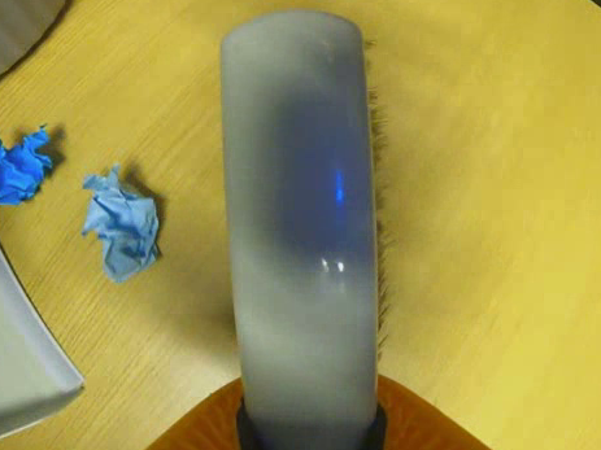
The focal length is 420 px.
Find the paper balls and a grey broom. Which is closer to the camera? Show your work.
Paper balls: pixel (14, 167), depth ≈ 19.8 cm
Grey broom: pixel (301, 213), depth ≈ 9.7 cm
Compare the depths: 9.7 < 19.8
Closer to the camera: grey broom
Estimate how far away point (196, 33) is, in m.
0.231
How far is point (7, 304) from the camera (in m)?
0.202
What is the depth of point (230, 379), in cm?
20.1
